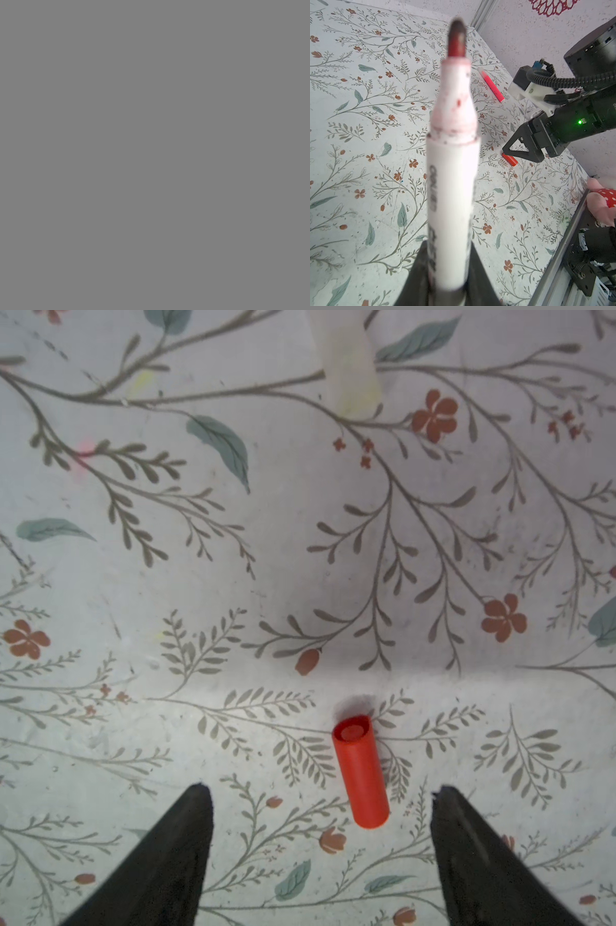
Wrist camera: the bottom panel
> I'm about to grab the red-orange pen cap located at 358,773. How wide is it?
about 1.6 cm
> How far is the red-orange pen cap located at 358,773 from me, looking through this camera?
about 13.3 cm
